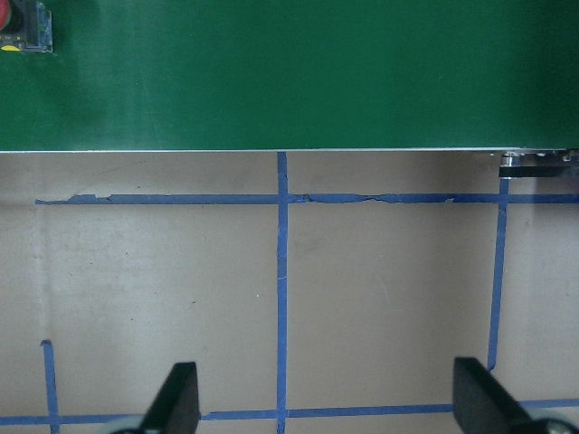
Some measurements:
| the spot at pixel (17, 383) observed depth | 44.5 cm |
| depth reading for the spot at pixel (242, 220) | 43.7 cm |
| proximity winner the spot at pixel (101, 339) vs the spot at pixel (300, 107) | the spot at pixel (300, 107) |
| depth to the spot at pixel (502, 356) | 47.3 cm |
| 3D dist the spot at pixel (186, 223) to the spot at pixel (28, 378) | 23.9 cm |
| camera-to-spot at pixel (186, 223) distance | 43.4 cm |
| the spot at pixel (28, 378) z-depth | 44.5 cm |
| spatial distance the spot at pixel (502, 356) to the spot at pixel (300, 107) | 36.0 cm |
